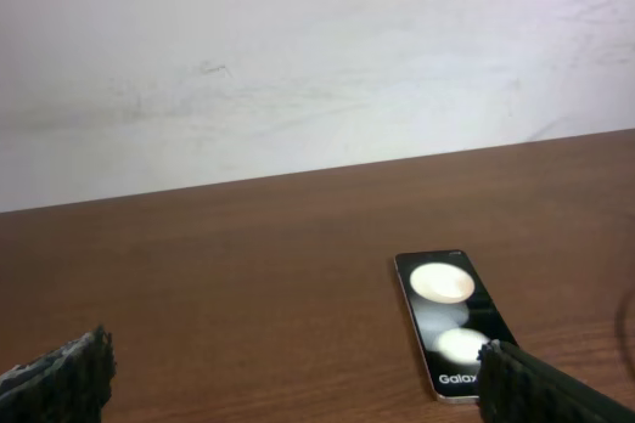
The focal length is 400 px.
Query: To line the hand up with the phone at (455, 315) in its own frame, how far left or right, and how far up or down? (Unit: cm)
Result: right by 12.6 / down by 14.2
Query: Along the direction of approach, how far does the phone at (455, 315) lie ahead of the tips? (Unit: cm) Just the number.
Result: 18.8
